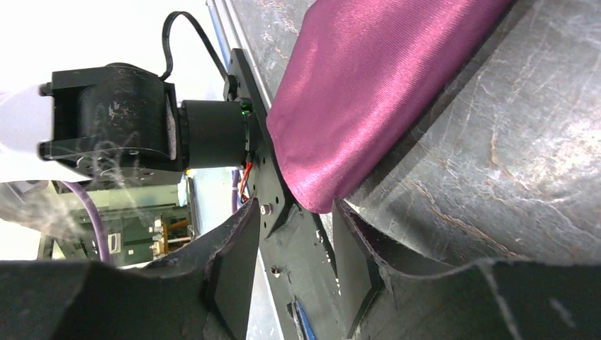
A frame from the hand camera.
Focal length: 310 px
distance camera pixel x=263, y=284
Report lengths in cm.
About 31.4 centimeters.
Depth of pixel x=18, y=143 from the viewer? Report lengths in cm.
Roughly 20.2 centimeters.
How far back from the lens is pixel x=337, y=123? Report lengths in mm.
The camera is 142 millimeters from pixel x=337, y=123.
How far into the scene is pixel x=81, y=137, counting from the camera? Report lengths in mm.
Approximately 209 millimeters.
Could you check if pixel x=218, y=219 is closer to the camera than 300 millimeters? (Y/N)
N.
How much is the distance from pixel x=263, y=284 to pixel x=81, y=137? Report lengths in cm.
roughly 20.8 centimeters
